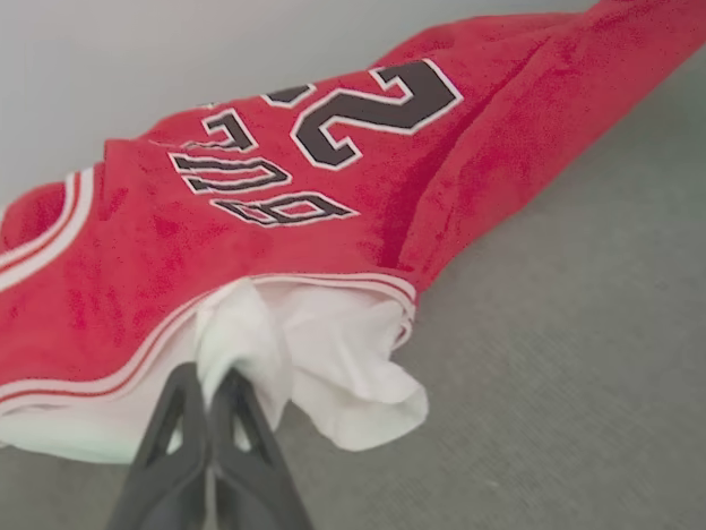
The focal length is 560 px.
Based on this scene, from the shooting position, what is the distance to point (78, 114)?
33.3 cm

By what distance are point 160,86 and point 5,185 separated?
0.405 feet

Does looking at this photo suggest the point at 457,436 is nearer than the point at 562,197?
Yes

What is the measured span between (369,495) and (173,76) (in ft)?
0.938

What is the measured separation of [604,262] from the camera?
319 mm

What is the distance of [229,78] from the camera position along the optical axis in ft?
1.286

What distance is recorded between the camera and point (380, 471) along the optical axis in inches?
9.45

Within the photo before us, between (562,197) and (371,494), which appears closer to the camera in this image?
(371,494)

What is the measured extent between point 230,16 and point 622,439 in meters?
0.319

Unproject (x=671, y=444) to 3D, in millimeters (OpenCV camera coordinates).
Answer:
(128, 74, 258)

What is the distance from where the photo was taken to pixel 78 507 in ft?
0.719

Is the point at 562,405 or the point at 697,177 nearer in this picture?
the point at 562,405

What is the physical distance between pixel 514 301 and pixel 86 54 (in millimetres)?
277

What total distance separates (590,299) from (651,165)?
0.117 meters

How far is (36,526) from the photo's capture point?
21.3 cm

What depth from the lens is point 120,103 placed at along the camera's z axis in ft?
1.141

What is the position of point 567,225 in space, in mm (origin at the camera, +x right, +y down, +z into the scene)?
(112, -21, 335)

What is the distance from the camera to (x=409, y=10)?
18.08 inches

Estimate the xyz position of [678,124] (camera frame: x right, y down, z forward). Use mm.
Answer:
(198, -88, 401)

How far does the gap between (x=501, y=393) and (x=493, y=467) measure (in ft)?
0.114

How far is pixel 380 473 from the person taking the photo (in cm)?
23.9
